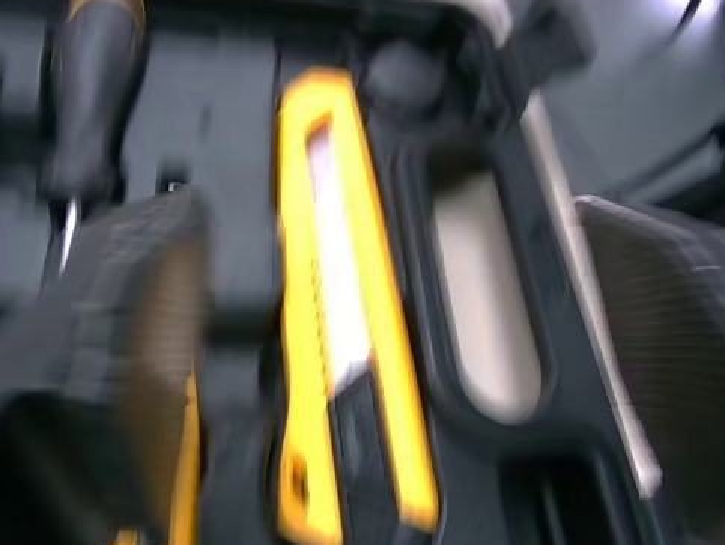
The depth of the point at column 145, row 50 is 198 mm.
Along the camera's viewing axis, the point at column 288, row 354 is 152 mm out.
By my estimate, the point at column 303, row 348 is 151 mm from the camera.
